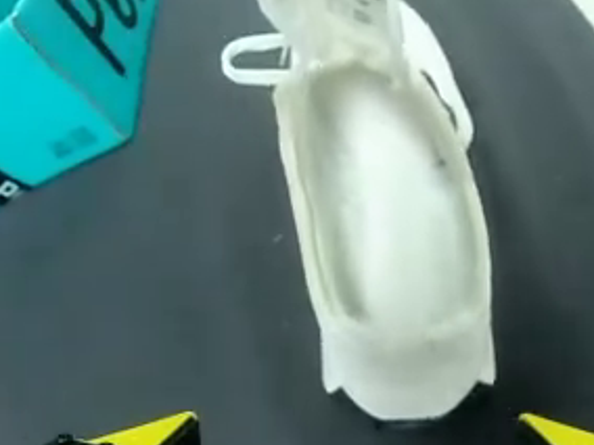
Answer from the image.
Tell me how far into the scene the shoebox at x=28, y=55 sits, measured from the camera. 24.2cm.
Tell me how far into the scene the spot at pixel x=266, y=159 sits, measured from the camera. 30.4cm.
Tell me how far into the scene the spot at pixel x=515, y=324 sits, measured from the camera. 21.7cm.
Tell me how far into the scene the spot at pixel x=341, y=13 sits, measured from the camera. 16.2cm.
